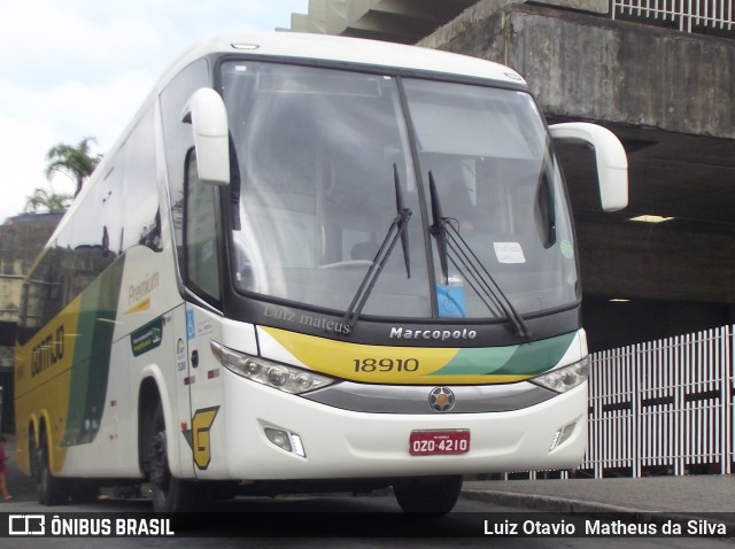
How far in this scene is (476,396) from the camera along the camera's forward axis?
294 inches

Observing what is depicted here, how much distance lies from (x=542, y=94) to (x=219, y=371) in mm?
7368

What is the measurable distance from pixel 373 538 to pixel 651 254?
1650 centimetres

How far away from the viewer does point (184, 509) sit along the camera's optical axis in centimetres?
852

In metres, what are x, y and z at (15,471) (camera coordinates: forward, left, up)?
(38.12, 11.03, -6.17)

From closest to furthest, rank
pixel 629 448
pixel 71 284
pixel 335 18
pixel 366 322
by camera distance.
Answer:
pixel 366 322 < pixel 71 284 < pixel 629 448 < pixel 335 18

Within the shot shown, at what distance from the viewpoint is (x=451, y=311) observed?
24.9 ft

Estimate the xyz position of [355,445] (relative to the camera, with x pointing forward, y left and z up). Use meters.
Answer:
(7.17, 0.07, -1.01)

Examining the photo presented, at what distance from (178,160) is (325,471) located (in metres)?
2.68

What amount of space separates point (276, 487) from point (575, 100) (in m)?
7.02

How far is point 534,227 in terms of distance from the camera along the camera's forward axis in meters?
8.21

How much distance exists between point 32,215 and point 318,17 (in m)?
12.3

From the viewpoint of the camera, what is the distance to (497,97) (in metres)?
8.74

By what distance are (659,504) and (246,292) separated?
4.16 meters

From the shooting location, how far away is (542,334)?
7789 mm

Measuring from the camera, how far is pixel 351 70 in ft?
27.5

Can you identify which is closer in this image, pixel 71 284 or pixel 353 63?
pixel 353 63

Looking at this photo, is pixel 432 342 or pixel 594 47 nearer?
pixel 432 342

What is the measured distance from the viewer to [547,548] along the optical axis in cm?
783

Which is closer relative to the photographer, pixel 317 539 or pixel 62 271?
pixel 317 539

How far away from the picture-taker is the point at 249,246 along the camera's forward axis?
24.8ft

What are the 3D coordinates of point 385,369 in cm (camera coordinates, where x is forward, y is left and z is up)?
(728, -11, -57)

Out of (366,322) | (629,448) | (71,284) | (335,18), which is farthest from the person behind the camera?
(335,18)
